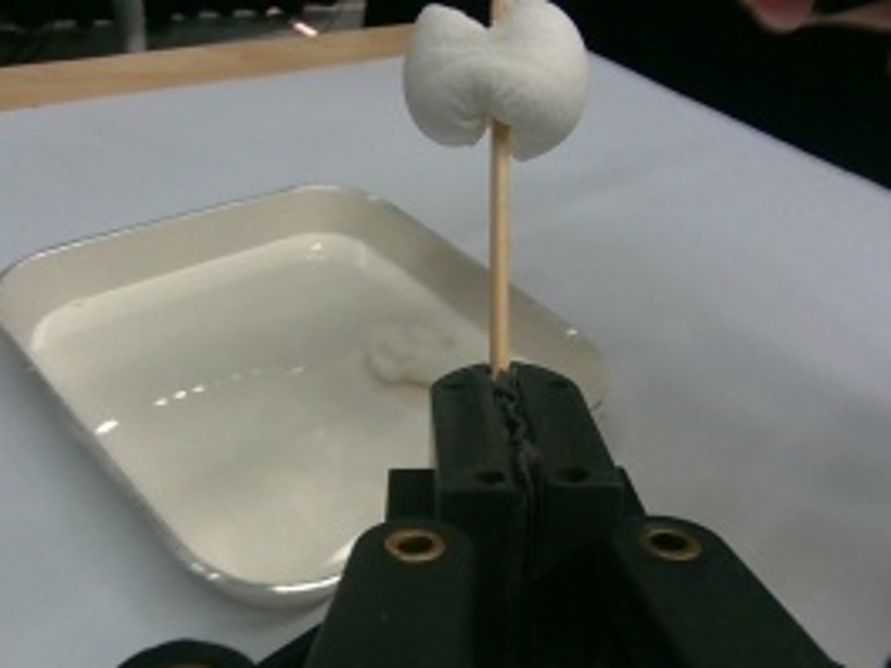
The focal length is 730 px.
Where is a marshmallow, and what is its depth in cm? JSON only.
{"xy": [504, 72], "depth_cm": 11.3}
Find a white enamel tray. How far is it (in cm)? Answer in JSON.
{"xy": [237, 332], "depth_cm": 24.2}
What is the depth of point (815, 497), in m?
0.242
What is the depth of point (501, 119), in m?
0.122
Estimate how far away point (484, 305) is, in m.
0.264
